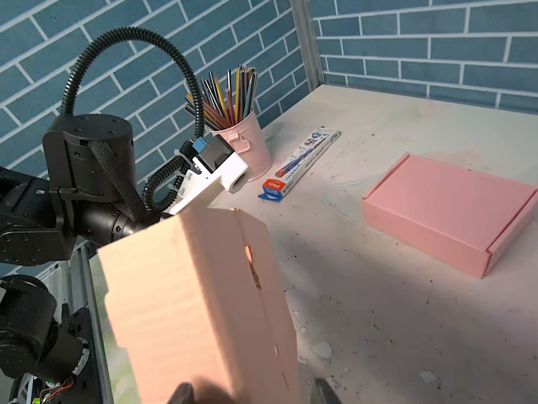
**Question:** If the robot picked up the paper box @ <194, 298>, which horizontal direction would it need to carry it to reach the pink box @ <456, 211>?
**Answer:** right

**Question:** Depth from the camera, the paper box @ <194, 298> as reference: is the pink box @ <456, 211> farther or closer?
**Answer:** farther

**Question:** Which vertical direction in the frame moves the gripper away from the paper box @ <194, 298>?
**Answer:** down

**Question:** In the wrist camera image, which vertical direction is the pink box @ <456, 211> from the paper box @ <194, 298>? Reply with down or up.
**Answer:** up

